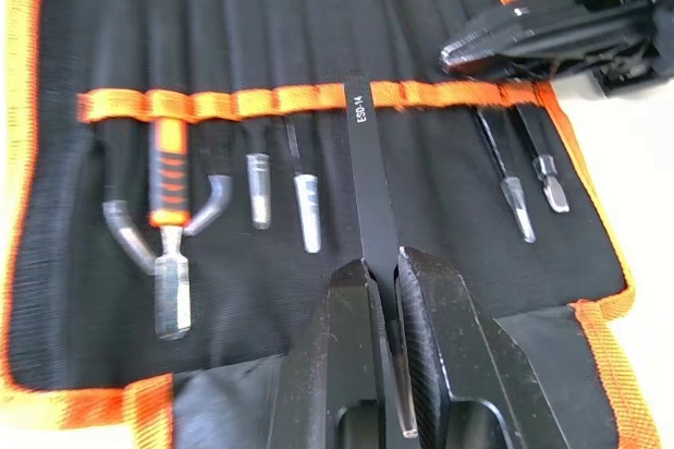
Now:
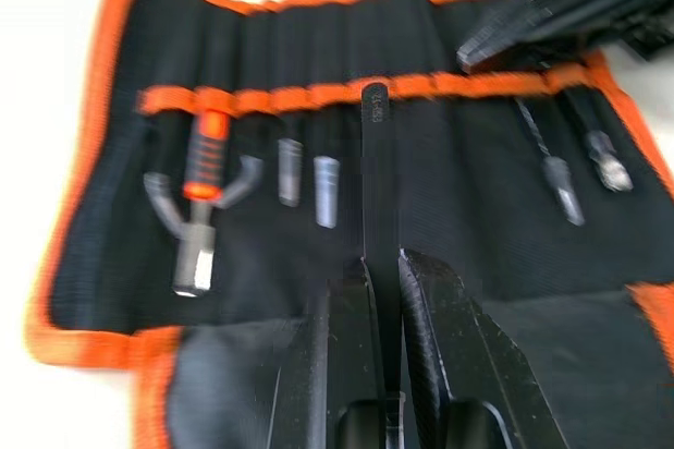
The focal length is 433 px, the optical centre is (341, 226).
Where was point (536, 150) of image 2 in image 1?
[494, 167]
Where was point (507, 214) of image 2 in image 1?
[462, 230]
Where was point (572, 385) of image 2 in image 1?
hidden
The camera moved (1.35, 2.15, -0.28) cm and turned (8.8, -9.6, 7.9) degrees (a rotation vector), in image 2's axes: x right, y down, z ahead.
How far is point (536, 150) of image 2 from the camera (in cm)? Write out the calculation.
In image 1: (494, 167)
Lens distortion: small
Without the rotation = (494, 167) rotated by (-8.8, 9.6, -7.9) degrees = (573, 205)
Shift in y = 205 - 150 = 55 px
Pixels from centre = 205 - 226 = -21 px
Depth = (focal length * move down - pixels from centre * move ahead) / shift = (433 * 2.15 - (-21) * (-0.28)) / 55 = (930.95 - 5.88) / 55 = 925.07 / 55 = 16.8 cm
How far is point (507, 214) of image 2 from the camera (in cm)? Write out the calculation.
In image 1: (462, 230)
Lens distortion: small
Without the rotation = (462, 230) rotated by (-8.8, 9.6, -7.9) degrees = (551, 276)
Shift in y = 276 - 214 = 62 px
Pixels from centre = 276 - 226 = 50 px
Depth = (focal length * move down - pixels from centre * move ahead) / shift = (433 * 2.15 - 50 * (-0.28)) / 62 = (930.95 - (-14)) / 62 = 944.95 / 62 = 15.2 cm
